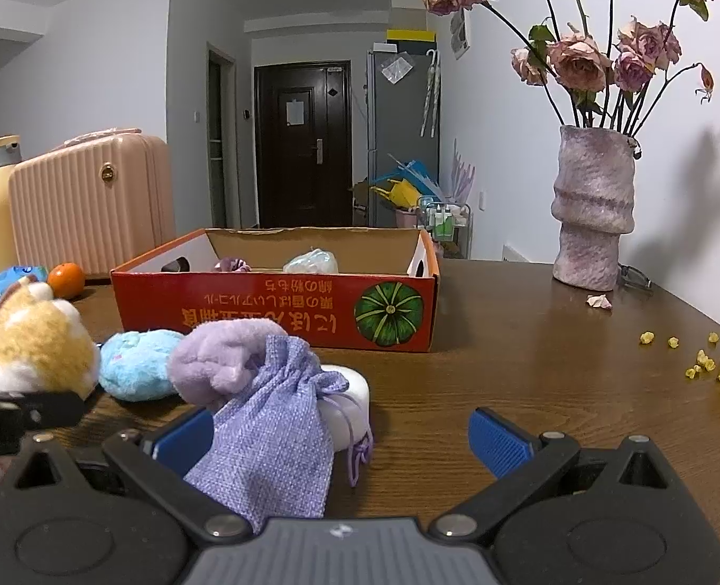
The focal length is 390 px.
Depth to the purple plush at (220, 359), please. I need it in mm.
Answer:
That's 208 millimeters.
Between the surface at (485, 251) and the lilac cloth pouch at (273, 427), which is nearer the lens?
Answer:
The lilac cloth pouch at (273, 427), I think.
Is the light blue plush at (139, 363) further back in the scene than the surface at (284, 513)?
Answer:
Yes
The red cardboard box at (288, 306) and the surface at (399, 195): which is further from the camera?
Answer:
The surface at (399, 195), it's more distant.
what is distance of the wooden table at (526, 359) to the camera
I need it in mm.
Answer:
The camera is 333 millimeters from the wooden table at (526, 359).
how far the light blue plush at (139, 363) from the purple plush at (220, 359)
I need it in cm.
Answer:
About 10.0 centimeters apart.
